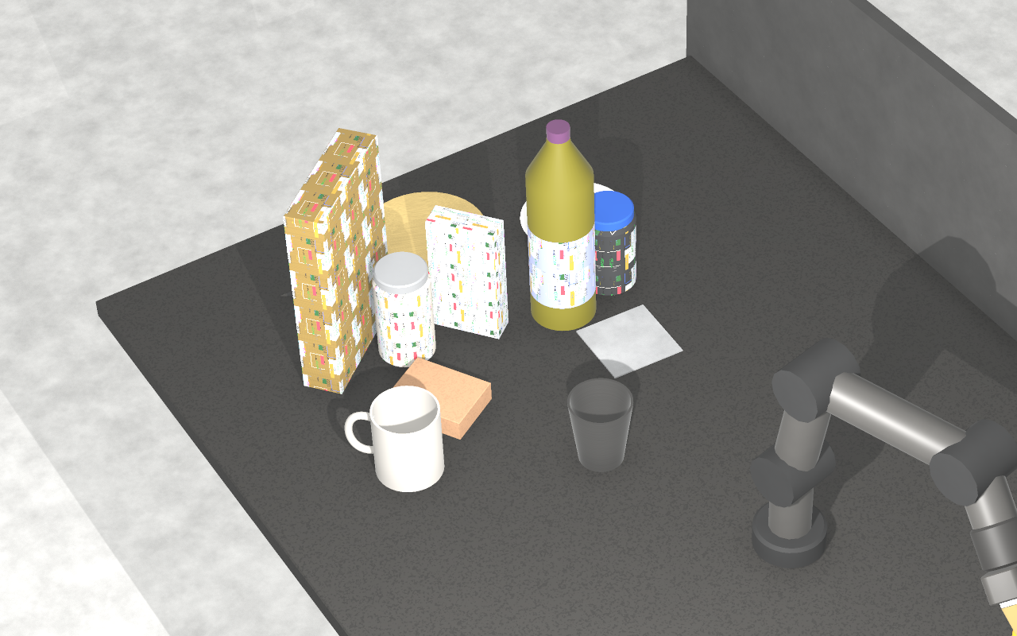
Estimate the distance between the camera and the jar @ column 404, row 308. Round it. About 3.4m
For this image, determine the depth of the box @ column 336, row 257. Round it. About 3.3m
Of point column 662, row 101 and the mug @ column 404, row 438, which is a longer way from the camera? Point column 662, row 101
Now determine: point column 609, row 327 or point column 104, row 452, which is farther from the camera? Point column 104, row 452
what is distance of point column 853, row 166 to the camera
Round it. About 3.6m
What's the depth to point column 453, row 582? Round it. About 3.2m
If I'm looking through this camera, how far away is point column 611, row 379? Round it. About 3.3m
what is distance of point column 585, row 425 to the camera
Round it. About 3.2m
